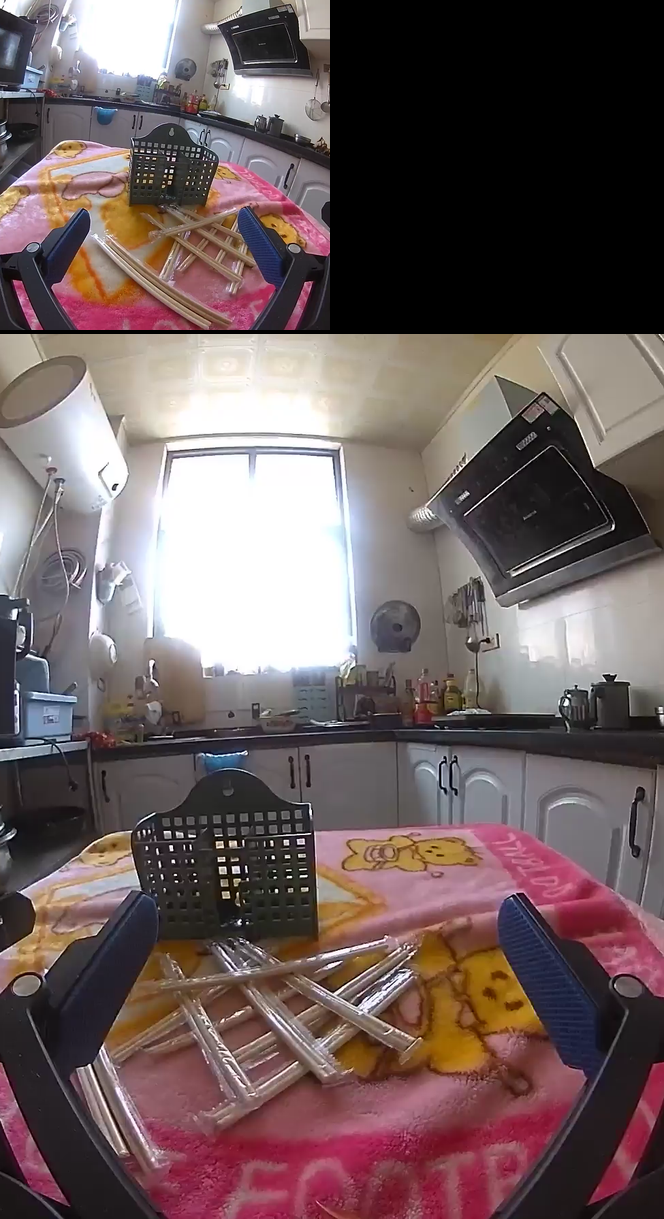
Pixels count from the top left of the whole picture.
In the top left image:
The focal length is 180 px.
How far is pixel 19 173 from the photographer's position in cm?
83.7

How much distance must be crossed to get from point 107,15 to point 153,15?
60.9cm

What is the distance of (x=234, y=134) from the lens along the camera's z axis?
1.08 meters

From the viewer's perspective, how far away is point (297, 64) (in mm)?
936

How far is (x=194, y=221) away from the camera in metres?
0.31

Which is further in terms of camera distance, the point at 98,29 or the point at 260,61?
the point at 98,29

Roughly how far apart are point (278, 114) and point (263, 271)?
1599 mm

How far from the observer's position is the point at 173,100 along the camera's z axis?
2050mm

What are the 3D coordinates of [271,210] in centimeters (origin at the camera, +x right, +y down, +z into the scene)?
(28.2, 12.2, 40.2)

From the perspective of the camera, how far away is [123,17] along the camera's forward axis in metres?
1.64

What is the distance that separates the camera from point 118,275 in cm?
18.5

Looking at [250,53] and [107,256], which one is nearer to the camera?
[107,256]

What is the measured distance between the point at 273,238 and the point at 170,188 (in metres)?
0.30

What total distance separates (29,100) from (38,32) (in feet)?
2.29

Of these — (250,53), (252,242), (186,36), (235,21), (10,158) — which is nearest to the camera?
(252,242)

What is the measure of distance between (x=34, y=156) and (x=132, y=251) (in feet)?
4.83

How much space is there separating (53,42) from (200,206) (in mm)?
1916

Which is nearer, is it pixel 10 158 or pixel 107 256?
pixel 107 256

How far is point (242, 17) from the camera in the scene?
41.70 inches

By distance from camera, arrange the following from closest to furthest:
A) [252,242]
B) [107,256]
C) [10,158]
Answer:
[252,242], [107,256], [10,158]

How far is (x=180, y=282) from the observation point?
191 mm

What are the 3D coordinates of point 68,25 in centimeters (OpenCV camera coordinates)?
(-106.2, -154.3, 132.0)

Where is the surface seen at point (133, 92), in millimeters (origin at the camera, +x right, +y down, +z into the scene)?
(-371, -852, 1953)
